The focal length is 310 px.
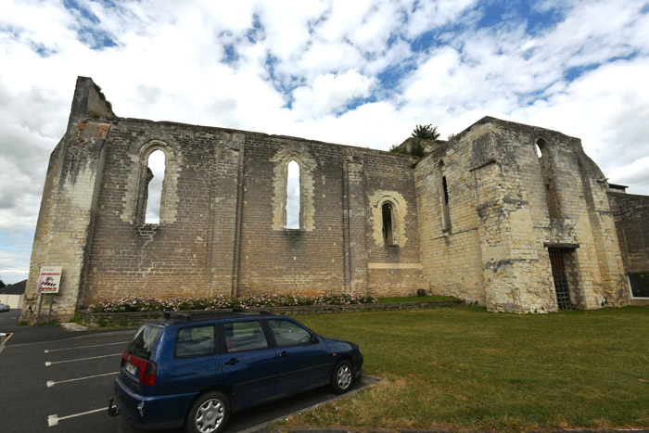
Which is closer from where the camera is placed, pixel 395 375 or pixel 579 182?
pixel 395 375

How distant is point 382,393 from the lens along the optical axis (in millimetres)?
4234

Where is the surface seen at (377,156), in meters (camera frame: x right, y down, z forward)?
(3.26, -3.68, 18.67)

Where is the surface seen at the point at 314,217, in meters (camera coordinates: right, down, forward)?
(-0.52, 0.05, 16.38)

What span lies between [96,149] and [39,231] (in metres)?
4.49

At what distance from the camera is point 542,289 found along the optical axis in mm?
12453

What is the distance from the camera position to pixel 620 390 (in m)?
4.20

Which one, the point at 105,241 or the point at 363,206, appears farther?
the point at 363,206

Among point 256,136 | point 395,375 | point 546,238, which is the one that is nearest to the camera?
point 395,375

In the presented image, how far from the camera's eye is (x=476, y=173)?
46.4ft

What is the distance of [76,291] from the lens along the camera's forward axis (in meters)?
12.4

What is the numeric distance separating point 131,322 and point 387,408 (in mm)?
11173

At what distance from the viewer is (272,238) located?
15391 mm

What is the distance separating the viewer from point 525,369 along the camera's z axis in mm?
5191

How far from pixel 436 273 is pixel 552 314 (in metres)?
5.60

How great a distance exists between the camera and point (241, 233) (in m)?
15.0

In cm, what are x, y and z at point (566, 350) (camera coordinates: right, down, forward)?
(515, 284, 651)

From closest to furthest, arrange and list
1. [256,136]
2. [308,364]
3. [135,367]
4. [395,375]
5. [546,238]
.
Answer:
[135,367], [308,364], [395,375], [546,238], [256,136]

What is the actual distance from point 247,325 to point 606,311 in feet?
51.8

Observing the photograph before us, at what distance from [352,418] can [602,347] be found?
6.52 meters

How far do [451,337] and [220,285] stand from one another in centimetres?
995

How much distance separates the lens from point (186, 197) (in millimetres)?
14664

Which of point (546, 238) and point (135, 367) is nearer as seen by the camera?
point (135, 367)
